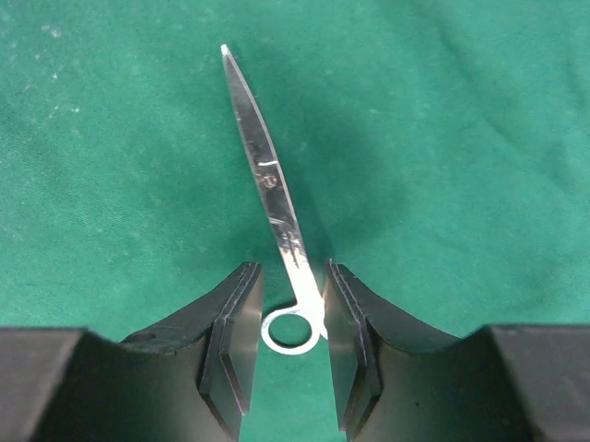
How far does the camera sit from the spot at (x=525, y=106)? 126 mm
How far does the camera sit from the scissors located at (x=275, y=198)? 140 mm
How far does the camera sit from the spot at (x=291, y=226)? 145 mm
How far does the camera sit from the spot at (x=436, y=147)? 132 mm
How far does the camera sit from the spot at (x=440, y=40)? 117 mm
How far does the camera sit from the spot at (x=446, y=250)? 151 mm
